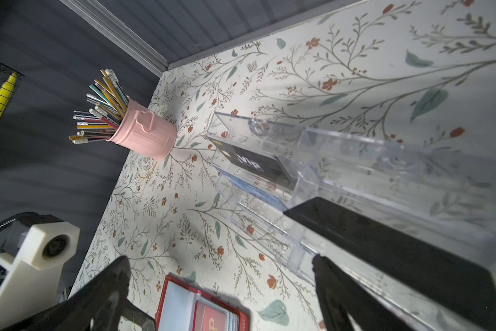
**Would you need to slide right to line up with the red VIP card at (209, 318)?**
No.

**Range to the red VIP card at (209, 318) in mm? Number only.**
216

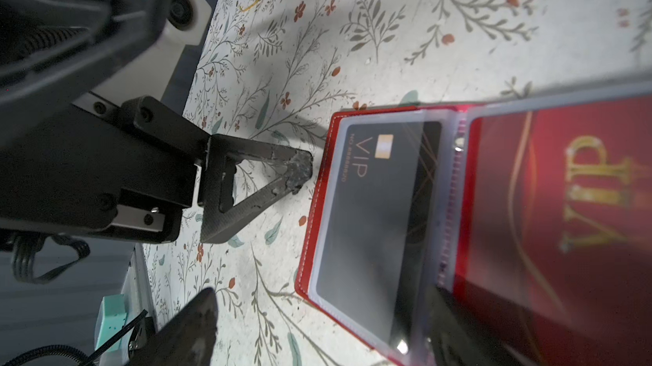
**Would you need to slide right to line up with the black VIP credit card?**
Yes.

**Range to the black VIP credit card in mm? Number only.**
116

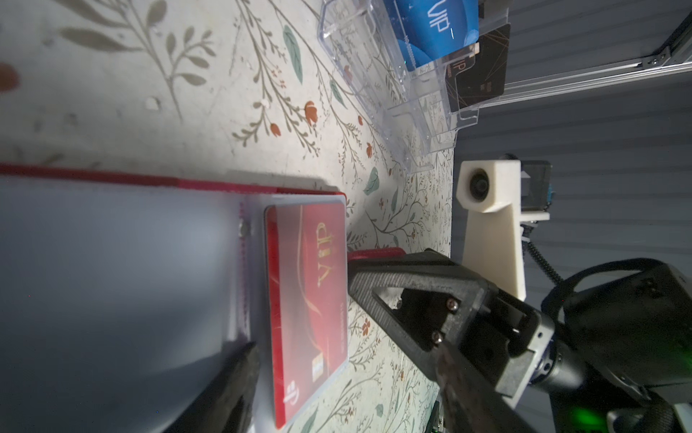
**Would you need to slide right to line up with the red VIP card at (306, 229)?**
No.

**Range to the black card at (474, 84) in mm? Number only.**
242

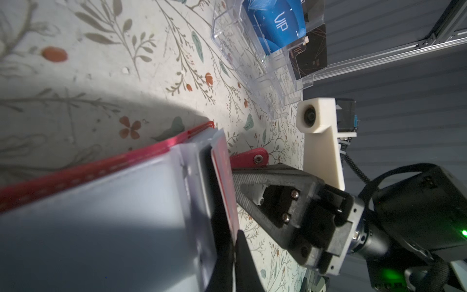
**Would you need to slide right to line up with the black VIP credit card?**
Yes.

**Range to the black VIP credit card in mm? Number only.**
258

